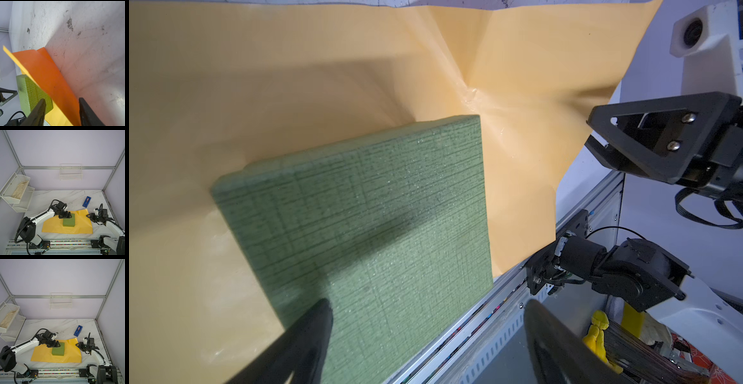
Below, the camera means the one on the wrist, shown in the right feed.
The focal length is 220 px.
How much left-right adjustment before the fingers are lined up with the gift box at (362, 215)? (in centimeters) 3.3 centimeters left
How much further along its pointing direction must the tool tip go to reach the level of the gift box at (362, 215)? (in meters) around 0.025 meters
